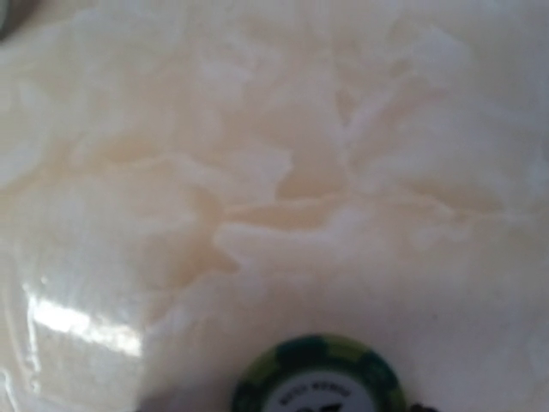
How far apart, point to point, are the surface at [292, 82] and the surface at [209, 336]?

about 5.7 centimetres

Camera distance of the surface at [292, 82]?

about 8.9 centimetres

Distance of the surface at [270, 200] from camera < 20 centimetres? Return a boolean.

true

